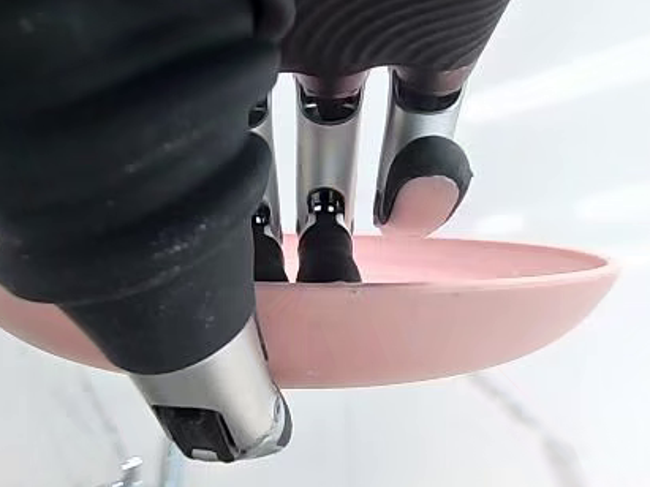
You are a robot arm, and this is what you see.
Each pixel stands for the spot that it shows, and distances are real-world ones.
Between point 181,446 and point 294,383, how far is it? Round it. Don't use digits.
three centimetres
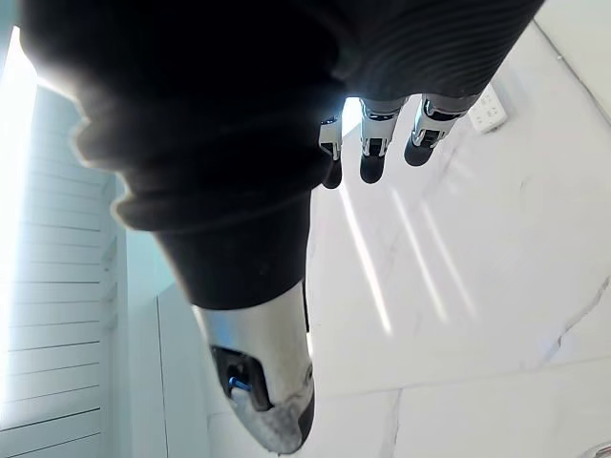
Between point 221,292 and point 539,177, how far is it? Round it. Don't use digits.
seventy centimetres
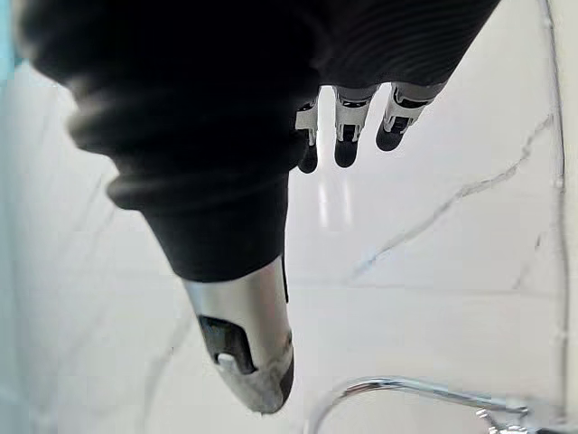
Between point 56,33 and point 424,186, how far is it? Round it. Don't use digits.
forty-seven centimetres
